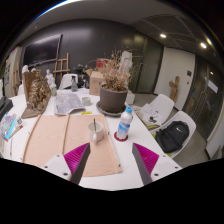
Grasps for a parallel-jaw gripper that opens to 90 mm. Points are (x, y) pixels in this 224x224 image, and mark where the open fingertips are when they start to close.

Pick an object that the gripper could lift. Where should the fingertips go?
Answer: [[121, 111], [134, 114]]

